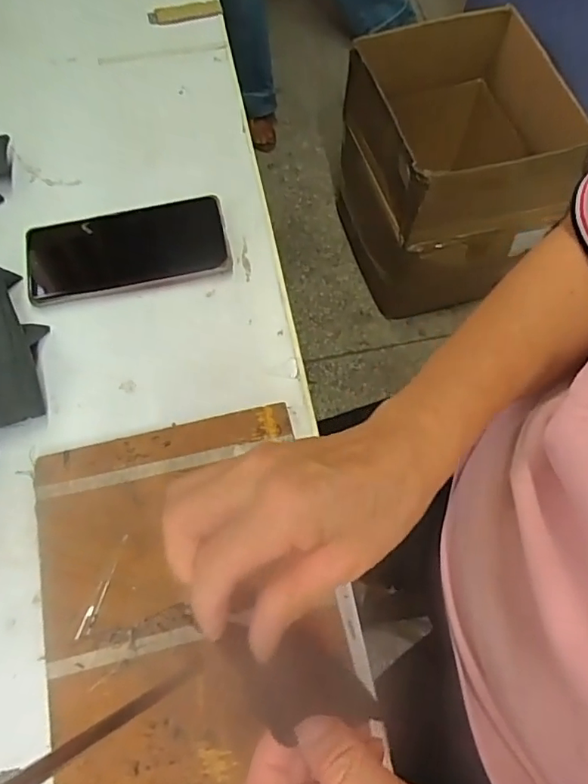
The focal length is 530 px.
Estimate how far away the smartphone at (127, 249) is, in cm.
43.2
